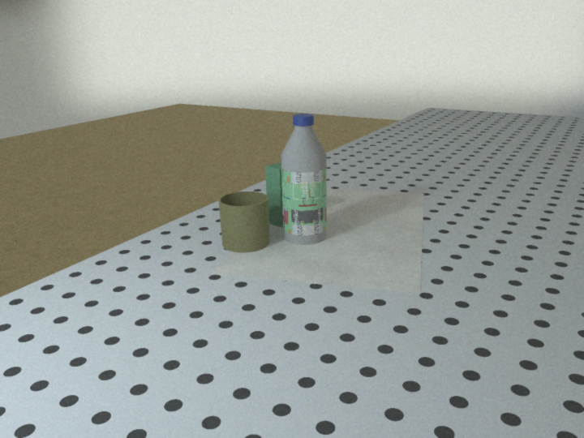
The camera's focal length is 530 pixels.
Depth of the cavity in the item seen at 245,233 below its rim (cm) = 7
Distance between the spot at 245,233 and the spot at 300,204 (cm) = 9
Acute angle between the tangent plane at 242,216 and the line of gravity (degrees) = 0
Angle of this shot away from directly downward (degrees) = 70
